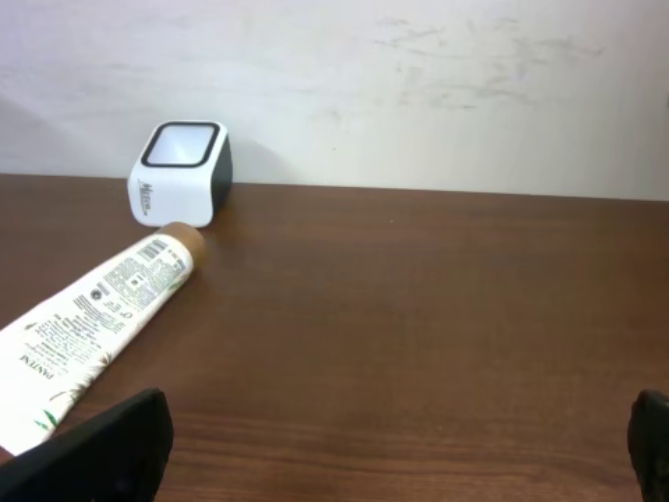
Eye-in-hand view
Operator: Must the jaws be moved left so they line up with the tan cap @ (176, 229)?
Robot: Yes.
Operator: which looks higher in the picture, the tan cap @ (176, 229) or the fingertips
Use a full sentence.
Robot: In the picture, the tan cap @ (176, 229) appears higher than the fingertips.
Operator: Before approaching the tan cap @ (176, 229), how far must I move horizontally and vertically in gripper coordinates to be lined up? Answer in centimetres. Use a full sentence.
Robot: The sideways and vertical offset from the gripper's axis to the tan cap @ (176, 229) is 19.6 cm left and 8.0 cm down.
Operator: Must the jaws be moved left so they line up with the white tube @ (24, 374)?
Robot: Yes.
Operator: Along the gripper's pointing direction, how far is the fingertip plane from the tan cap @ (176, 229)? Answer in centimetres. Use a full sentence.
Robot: The along-axis distance from the fingertips to the tan cap @ (176, 229) works out to 30.1 cm.
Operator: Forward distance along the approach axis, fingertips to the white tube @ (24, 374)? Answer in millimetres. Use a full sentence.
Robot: The gripper's remaining advance to be level with the white tube @ (24, 374) is 143 mm.
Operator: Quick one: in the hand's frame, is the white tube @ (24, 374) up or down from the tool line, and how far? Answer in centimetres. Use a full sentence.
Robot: The gripper's vertical error to the white tube @ (24, 374), expressed in its own frame, is 11.1 cm down.
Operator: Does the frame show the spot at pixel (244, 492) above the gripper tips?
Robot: No.
